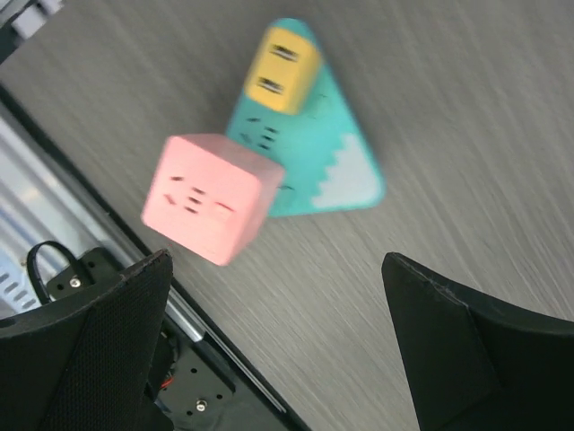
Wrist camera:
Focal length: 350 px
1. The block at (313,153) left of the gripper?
no
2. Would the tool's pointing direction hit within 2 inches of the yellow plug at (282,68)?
yes
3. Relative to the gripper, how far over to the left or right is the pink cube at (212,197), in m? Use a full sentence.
Measured left/right from the fingertips, the pink cube at (212,197) sits 0.039 metres to the left.
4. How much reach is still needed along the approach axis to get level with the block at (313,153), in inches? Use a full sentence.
The fingertips would come level with the block at (313,153) after a forward move of 4.2 inches.
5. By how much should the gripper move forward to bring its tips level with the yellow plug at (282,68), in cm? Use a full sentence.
Ignoring sideways offset, the yellow plug at (282,68) is ahead of the fingertips along the approach axis by 10.2 centimetres.
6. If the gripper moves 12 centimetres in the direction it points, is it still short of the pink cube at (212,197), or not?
no
